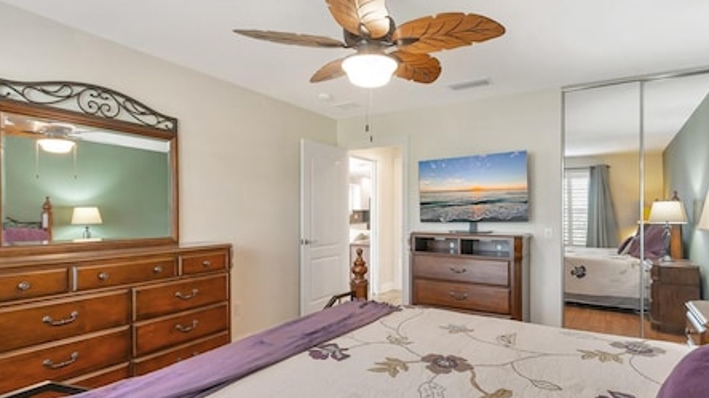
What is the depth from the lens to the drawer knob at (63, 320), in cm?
224.3
